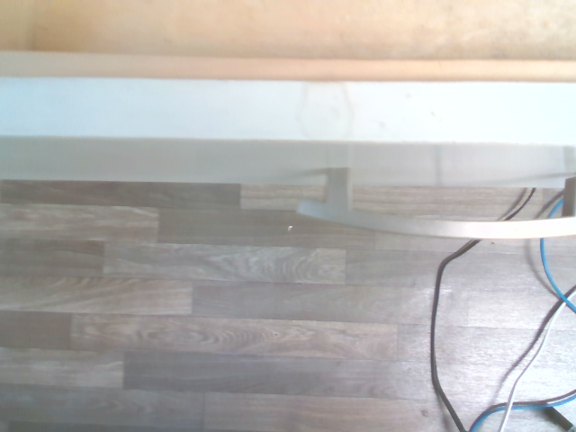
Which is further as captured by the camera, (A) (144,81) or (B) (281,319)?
(B) (281,319)

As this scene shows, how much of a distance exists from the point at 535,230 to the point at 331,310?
0.783m

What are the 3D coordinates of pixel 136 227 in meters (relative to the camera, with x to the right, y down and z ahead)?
(-0.283, 0.029, 1.014)

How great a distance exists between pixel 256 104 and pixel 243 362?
87.6 cm

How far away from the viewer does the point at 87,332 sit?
100.8 cm

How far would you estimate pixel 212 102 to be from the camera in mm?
172

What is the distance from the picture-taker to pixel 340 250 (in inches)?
39.10

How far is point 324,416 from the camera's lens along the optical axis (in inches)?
38.49

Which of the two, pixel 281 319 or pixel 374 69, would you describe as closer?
pixel 374 69

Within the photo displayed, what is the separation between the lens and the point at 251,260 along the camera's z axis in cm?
100.0

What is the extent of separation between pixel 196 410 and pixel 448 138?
0.929 m

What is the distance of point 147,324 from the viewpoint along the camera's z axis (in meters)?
1.003

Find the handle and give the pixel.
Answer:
(432, 223)

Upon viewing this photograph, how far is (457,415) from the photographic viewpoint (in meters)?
0.964

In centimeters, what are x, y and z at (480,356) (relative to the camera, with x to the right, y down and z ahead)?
(33.7, 25.7, 97.0)

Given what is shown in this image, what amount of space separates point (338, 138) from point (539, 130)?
0.203 feet

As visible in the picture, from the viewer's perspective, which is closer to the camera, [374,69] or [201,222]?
[374,69]

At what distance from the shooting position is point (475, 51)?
28.2cm
